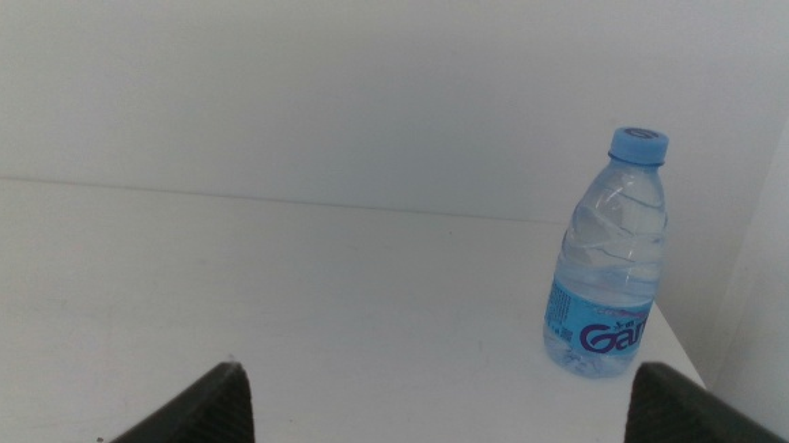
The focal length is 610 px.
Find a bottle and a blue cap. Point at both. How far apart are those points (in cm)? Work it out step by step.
Bottle: at (608, 262), depth ≈ 37.3 cm
Blue cap: at (640, 144), depth ≈ 34.2 cm
Offset in the image plane ≈ 6.7 cm
Depth offset = 37.3 - 34.2 = 3.1 cm
Total distance = √(offset in the image plane² + depth offset²) = √(6.7² + 3.1²) = 7.4 cm
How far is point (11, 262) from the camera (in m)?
0.491
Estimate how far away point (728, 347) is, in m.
0.626
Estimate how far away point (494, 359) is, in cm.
43.0
